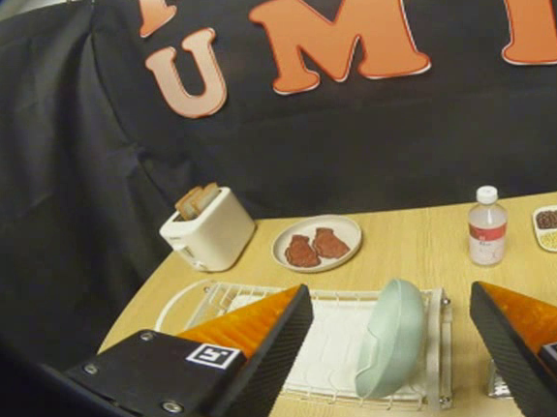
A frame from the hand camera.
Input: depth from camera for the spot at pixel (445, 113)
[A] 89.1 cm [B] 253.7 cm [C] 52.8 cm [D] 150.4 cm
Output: [C]
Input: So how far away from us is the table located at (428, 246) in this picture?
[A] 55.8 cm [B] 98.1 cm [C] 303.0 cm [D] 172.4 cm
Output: [A]
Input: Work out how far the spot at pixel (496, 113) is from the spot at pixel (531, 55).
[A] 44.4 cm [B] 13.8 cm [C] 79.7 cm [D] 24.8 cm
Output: [B]
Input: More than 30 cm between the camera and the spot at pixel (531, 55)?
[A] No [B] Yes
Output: [B]
